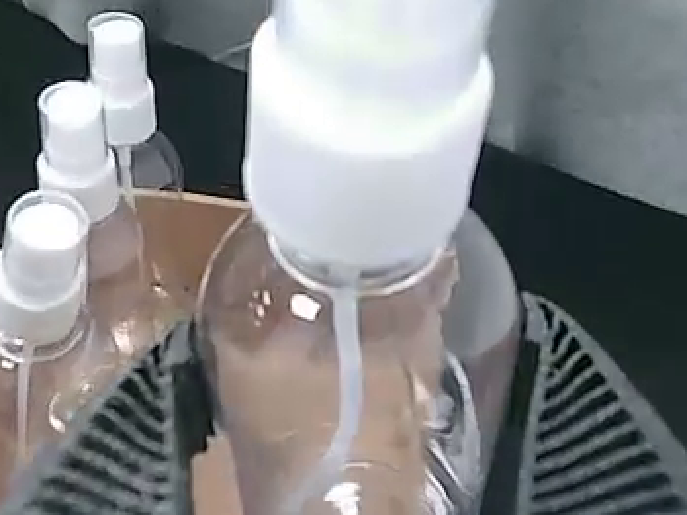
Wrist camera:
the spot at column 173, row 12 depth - 53cm
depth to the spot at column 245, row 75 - 51cm
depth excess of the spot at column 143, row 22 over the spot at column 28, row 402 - 26cm
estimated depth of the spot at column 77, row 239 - 24cm
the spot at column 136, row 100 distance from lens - 30cm
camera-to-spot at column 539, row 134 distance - 50cm
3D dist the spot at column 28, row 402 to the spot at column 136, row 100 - 10cm
